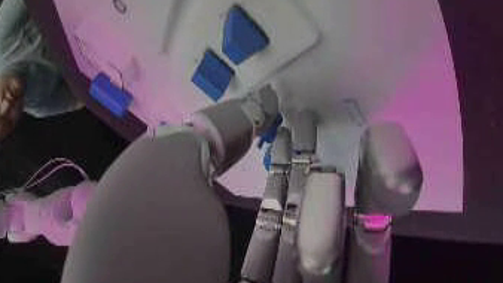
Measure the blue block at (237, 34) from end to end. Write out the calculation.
Physical size: about 1.9 cm
Edges: (225, 22), (255, 53)
Size in pixels = sqrt((255 - 225)^2 + (53 - 22)^2) = 43 px
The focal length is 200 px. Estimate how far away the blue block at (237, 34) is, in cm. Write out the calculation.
Distance from the camera = focal length * physical size / size in pixels = 200 * 1.9 / 43 = 8.8 cm
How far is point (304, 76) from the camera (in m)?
0.11
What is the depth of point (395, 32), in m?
0.06
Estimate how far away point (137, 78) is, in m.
0.22
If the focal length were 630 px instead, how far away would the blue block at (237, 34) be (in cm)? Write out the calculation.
Distance from the camera = focal length * physical size / size in pixels = 630 * 1.9 / 43 = 27.8 cm
